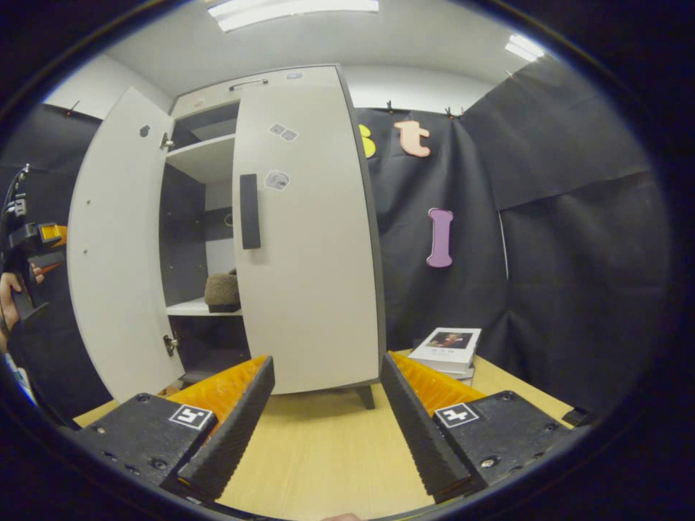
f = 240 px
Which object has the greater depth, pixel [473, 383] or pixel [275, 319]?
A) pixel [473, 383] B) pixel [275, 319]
A
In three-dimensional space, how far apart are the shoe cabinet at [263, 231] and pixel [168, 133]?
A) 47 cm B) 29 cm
A
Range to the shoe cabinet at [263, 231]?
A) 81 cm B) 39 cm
B
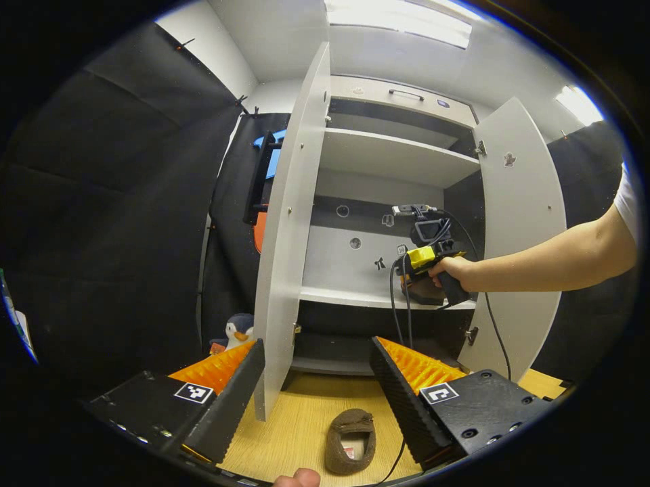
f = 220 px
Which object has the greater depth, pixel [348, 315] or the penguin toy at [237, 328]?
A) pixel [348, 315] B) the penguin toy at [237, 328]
A
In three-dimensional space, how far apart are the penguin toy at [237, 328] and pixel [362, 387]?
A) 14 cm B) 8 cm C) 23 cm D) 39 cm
D
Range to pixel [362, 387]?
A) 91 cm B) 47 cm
B
